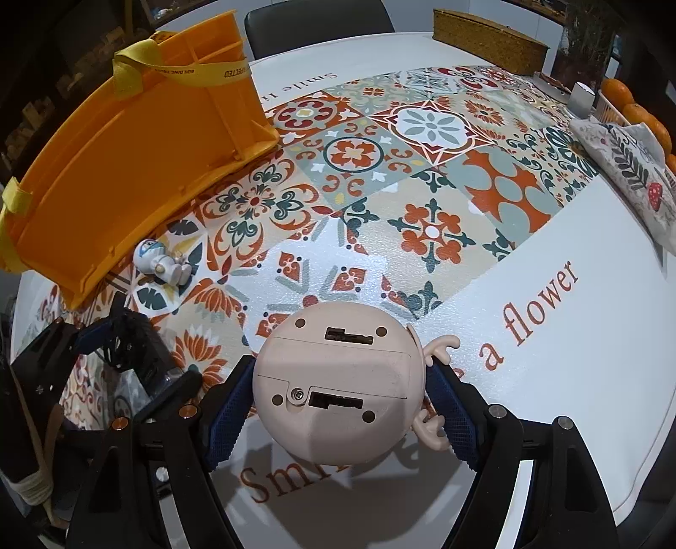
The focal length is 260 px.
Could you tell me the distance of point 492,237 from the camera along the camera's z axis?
159mm

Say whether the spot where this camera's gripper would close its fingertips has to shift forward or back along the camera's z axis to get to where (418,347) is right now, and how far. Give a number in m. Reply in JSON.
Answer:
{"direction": "back", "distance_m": 0.029}

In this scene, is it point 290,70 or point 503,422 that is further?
point 290,70

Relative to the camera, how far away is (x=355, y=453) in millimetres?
80

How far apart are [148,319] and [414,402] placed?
187 mm

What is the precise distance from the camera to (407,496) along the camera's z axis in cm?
10.7

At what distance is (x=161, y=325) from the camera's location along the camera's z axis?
16.0 centimetres

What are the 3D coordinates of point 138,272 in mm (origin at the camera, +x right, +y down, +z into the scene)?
(-183, -17, 183)

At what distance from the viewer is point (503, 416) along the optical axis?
2.62 inches

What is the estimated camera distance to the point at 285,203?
0.614 feet

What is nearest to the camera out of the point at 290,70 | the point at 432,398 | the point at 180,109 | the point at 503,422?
the point at 503,422

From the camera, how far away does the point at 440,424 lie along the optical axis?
89 mm

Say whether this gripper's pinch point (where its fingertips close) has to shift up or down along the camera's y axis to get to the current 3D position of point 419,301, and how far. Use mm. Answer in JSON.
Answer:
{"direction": "up", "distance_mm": 30}

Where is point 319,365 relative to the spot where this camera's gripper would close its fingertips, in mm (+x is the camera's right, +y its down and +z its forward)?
(-10, -9, -35)

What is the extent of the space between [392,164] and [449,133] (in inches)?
3.27

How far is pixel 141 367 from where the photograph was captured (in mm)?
127

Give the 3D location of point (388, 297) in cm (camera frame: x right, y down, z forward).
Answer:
(2.7, 0.4, 15.1)

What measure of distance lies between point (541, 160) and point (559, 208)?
0.230 feet

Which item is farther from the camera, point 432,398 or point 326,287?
point 326,287

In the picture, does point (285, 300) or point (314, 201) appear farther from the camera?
point (314, 201)

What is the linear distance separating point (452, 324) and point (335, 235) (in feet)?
0.306

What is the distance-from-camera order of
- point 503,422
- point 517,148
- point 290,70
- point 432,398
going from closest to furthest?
point 503,422
point 432,398
point 517,148
point 290,70

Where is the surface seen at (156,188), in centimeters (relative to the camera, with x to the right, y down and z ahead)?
(-15.9, -8.8, 16.9)

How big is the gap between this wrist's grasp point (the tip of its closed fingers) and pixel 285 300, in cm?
5.5

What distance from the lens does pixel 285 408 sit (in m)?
0.087

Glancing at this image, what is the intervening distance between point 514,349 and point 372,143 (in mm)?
199

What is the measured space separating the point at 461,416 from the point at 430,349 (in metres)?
0.038
